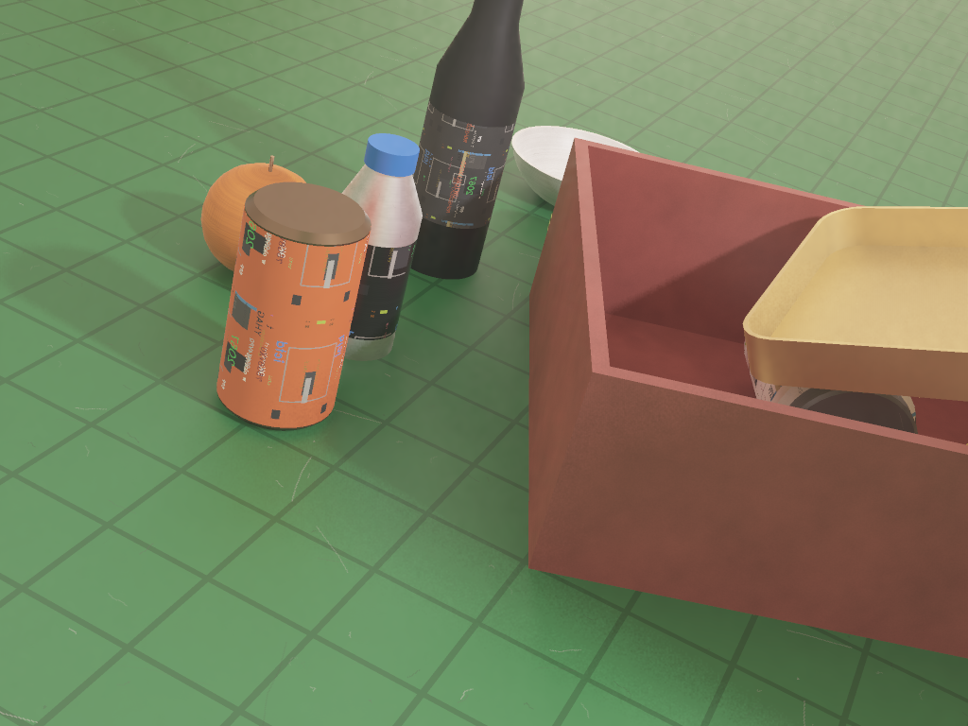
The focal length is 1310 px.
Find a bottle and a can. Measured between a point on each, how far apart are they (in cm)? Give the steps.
Bottle: at (387, 242), depth: about 75.6 cm
Can: at (291, 304), depth: about 67.1 cm
Difference in the image plane: about 5.8 cm
Depth difference = 75.6 - 67.1 = 8.5 cm
Straight-line distance = sqrt(difference in the image plane^2 + depth difference^2) = sqrt(5.8^2 + 8.5^2) = 10.3 cm
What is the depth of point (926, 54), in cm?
182.0
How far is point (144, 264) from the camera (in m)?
0.835
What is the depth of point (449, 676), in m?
0.589
